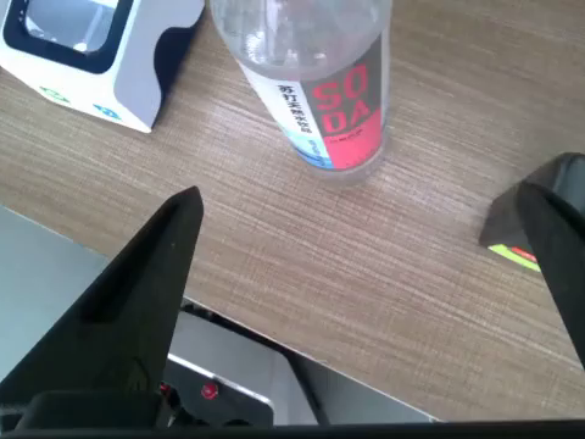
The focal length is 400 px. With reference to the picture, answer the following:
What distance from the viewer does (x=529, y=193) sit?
0.112m

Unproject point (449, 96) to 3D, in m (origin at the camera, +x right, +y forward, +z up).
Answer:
(0.108, 0.266, 0.085)

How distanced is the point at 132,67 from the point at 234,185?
0.321 feet

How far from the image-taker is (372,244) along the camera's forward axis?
0.261m

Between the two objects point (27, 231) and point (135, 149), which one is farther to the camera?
point (27, 231)

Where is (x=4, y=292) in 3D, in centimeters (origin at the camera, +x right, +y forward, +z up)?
(-81.7, 120.4, -20.7)

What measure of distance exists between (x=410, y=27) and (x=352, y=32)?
0.198m

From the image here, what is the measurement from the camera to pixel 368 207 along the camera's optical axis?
265mm

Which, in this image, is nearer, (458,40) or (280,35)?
(280,35)

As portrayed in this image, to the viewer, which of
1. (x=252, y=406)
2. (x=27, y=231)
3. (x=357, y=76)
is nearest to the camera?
(x=357, y=76)

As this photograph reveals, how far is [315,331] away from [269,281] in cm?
4.4

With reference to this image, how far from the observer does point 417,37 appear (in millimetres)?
278

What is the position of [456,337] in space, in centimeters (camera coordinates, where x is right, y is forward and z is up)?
(10.3, 24.2, -7.4)

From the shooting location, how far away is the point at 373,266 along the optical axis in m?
0.258

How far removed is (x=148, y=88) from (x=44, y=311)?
1120 millimetres

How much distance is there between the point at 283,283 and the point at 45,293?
114.7 cm

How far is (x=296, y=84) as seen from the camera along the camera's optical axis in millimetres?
124

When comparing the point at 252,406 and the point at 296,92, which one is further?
the point at 252,406

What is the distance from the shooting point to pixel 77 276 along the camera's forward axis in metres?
1.168

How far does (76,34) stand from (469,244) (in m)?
0.282

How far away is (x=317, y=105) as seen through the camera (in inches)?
5.46

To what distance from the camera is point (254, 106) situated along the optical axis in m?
0.293

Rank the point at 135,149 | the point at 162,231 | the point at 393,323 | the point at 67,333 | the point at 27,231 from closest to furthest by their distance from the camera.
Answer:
1. the point at 67,333
2. the point at 162,231
3. the point at 393,323
4. the point at 135,149
5. the point at 27,231
